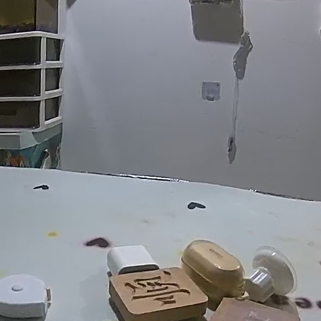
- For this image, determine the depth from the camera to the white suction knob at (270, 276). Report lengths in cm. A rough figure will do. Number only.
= 37
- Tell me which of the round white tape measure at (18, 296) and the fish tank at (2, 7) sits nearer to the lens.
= round white tape measure
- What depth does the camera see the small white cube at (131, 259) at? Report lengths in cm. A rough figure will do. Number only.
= 39
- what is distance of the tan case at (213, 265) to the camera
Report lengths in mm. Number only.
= 368
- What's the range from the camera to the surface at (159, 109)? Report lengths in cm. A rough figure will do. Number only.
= 129
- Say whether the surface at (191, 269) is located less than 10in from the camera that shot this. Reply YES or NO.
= NO.
